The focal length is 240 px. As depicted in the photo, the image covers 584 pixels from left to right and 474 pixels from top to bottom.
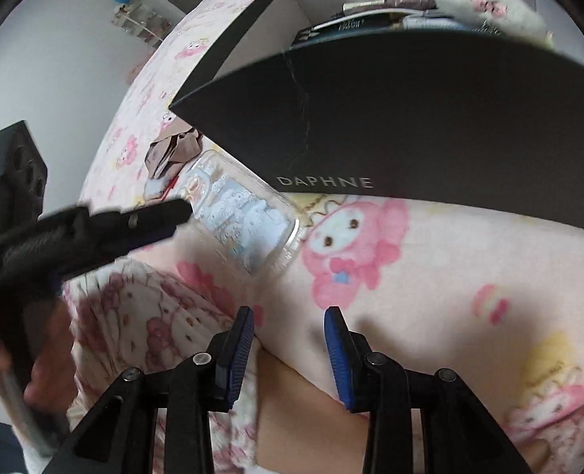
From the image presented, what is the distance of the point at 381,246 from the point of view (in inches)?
5.73

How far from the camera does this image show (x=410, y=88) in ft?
0.229

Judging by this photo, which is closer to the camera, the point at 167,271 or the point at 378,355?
the point at 378,355

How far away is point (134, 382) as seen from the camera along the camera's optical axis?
0.190ft

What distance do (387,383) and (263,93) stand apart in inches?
4.84

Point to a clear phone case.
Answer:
(244,212)

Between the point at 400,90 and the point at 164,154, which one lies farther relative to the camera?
the point at 164,154

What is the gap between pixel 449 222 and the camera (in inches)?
4.94

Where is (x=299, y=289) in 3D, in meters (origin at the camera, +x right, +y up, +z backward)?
(0.005, -0.036, -0.168)

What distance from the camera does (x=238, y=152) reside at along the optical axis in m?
0.152

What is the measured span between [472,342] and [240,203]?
201mm

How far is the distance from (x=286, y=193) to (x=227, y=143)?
0.067 m

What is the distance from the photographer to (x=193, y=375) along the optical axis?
0.065m

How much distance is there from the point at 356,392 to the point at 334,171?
122mm

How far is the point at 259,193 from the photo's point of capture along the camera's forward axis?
0.665ft

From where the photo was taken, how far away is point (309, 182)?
0.553 ft

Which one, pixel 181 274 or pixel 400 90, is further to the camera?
pixel 181 274

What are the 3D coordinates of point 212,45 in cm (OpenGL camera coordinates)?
(-5.4, 13.4, -12.5)
